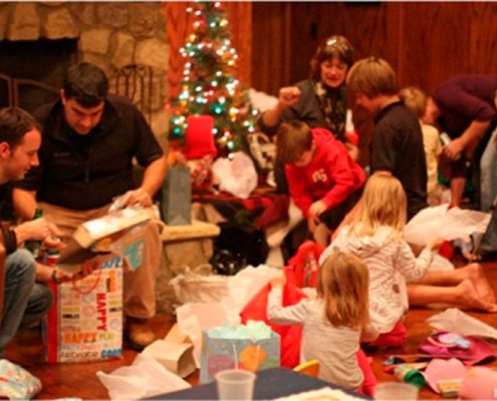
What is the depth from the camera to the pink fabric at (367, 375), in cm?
546.2
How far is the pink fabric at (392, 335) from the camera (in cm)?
640.7
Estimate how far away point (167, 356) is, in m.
5.914
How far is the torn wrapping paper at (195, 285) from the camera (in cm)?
700.7
